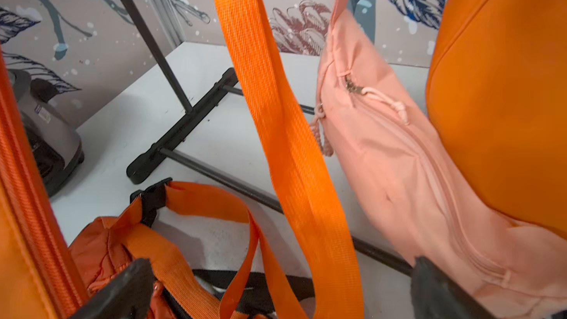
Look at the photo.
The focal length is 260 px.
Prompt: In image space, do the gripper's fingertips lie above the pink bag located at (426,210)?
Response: No

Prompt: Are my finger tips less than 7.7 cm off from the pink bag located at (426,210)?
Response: No

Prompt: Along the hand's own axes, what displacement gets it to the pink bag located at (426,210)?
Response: Right 12.1 cm, down 7.2 cm, forward 10.3 cm

